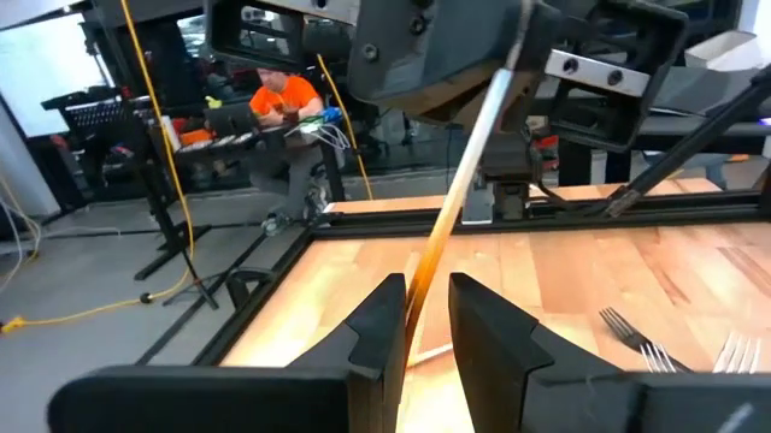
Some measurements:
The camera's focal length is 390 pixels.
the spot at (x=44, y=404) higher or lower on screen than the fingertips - Lower
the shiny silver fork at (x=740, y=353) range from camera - 365 millimeters
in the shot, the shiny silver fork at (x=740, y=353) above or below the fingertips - Below
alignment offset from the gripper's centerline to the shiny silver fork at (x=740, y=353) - Right 321 millimeters; down 187 millimeters
